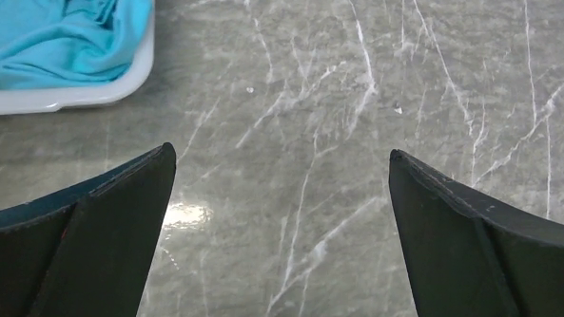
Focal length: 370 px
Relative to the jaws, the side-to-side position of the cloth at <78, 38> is 0.156 meters left.
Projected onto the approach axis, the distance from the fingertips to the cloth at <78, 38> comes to 0.132 meters.
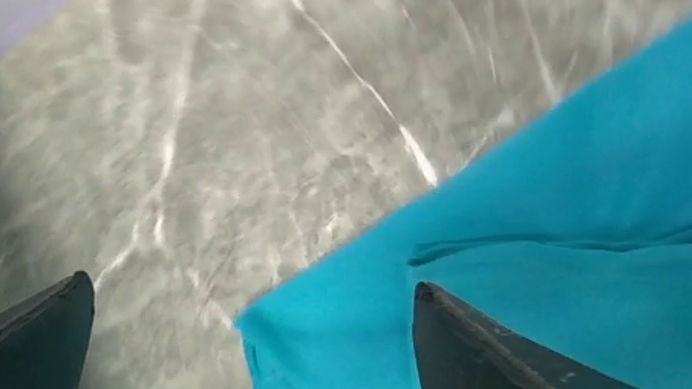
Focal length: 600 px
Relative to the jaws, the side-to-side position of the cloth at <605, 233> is 0.134 meters right.
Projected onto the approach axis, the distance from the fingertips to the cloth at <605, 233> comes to 0.065 meters.
